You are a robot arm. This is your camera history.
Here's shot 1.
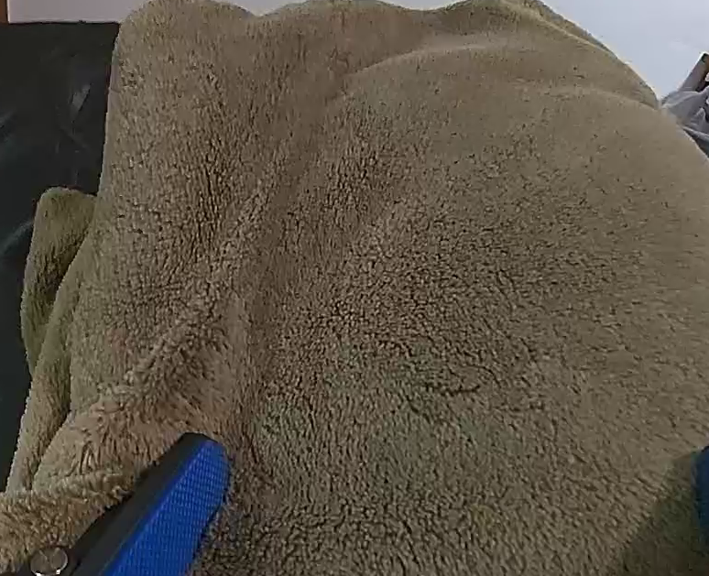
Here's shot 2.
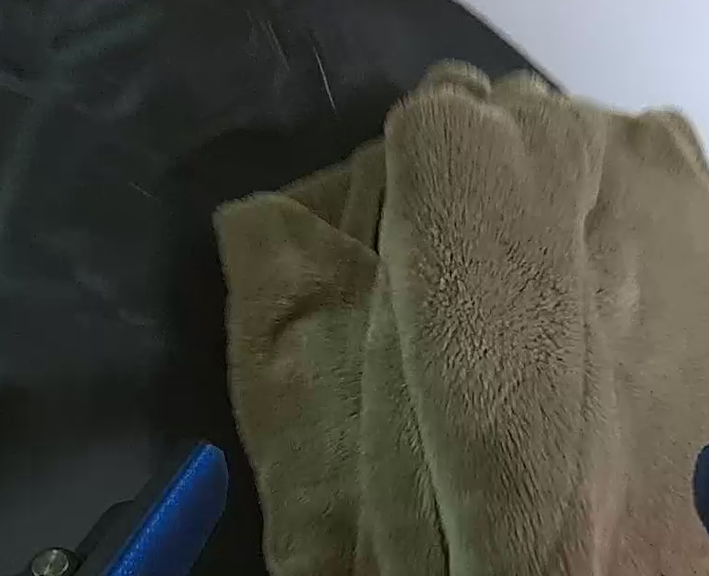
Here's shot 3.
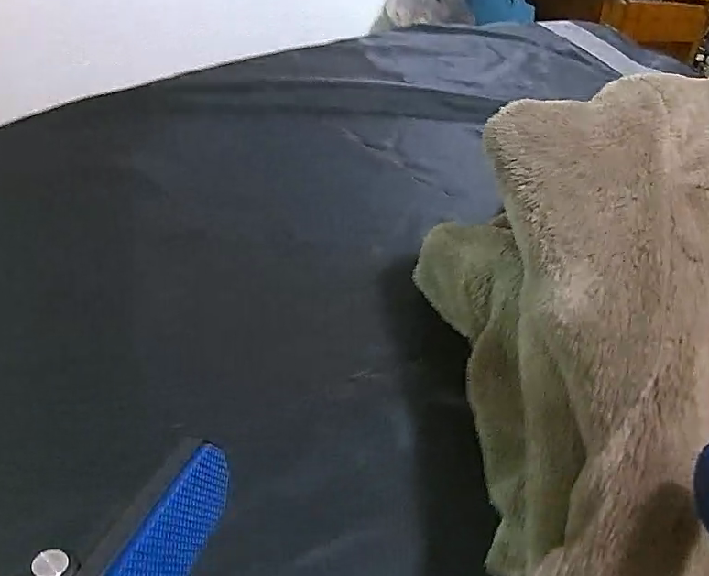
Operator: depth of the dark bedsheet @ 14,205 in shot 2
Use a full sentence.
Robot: Looking through the camera, the dark bedsheet @ 14,205 in shot 2 is about 0.15 m away.
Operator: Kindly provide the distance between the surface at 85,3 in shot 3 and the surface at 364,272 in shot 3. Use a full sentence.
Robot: The surface at 85,3 in shot 3 and the surface at 364,272 in shot 3 sit about 1.54 m from each other.
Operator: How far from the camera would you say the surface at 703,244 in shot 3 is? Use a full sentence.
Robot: From the lens, the surface at 703,244 in shot 3 is about 0.15 m away.
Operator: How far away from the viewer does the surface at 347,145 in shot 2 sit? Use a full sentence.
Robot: The camera's distance to the surface at 347,145 in shot 2 comes out to 0.23 m.
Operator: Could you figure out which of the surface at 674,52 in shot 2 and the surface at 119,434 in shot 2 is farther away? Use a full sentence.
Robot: From the camera's viewpoint, the farther of the surface at 674,52 in shot 2 and the surface at 119,434 in shot 2 is the surface at 674,52 in shot 2.
